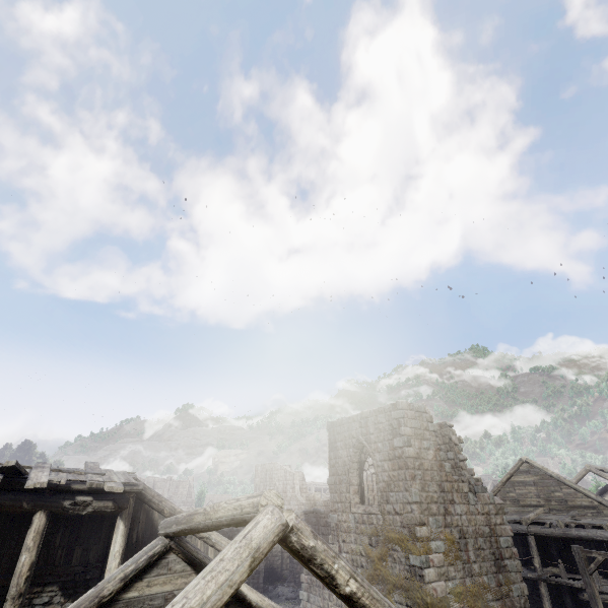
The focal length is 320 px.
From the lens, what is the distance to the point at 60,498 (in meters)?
9.54

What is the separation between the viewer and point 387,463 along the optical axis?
47.5 feet

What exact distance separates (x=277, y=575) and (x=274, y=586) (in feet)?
18.2

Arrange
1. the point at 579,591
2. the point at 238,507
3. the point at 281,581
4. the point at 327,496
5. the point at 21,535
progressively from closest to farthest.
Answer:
the point at 238,507 < the point at 21,535 < the point at 579,591 < the point at 281,581 < the point at 327,496

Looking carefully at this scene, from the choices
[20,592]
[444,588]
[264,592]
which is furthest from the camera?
[264,592]

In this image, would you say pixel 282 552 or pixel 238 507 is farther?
pixel 282 552

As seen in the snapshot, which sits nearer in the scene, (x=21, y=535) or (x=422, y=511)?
(x=21, y=535)

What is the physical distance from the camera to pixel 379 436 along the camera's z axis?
50.4 feet

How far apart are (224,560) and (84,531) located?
11.2m

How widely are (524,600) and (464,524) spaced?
3963 millimetres

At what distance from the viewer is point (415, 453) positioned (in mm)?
13883

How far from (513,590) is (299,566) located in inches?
860

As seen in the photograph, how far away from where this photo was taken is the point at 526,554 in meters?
20.6

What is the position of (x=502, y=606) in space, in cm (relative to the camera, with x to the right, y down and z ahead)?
(796, 1228, 1263)

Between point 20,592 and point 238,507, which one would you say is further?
point 20,592

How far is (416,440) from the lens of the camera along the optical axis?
47.1ft

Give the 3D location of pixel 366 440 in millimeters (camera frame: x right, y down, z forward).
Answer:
(3143, 7011, 15985)

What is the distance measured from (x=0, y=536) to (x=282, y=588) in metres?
25.3

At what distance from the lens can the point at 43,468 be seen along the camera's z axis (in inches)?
404

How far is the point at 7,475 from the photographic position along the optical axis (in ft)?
29.5

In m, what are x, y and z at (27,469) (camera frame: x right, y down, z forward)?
(-8.96, 5.52, 10.25)

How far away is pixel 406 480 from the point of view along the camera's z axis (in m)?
13.4

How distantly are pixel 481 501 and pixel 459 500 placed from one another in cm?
158
